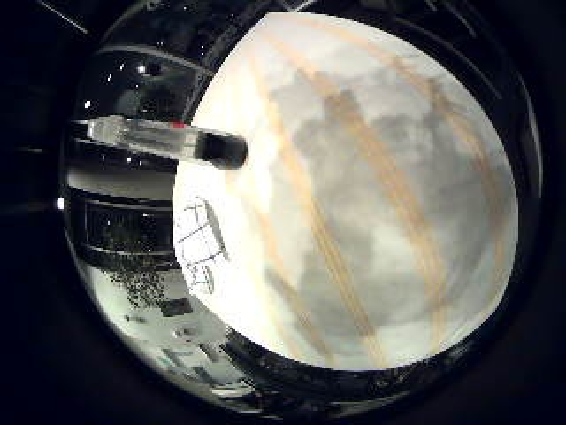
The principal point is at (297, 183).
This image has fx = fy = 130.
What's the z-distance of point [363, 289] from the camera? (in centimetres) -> The depth is 8.0 cm.
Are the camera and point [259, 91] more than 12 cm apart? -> Yes.
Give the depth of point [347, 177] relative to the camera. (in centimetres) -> Roughly 10.1 cm.
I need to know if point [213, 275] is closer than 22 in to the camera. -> Yes.
